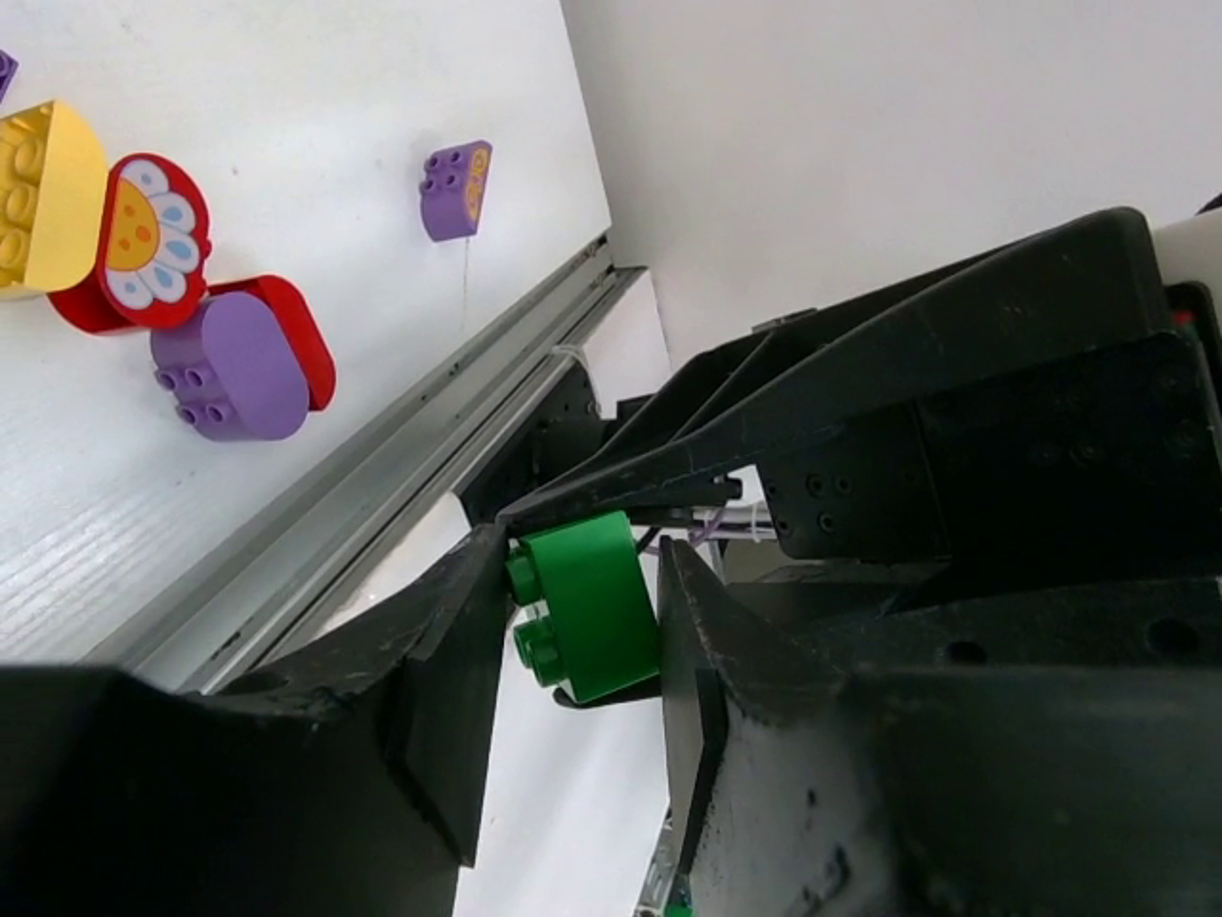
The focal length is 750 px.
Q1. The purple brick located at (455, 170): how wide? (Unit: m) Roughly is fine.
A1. 0.04 m

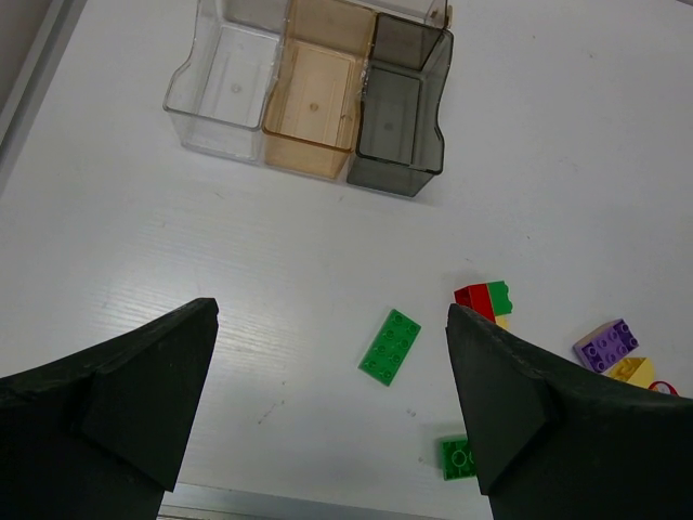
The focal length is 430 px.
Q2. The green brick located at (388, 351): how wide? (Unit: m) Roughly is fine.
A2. 0.03 m

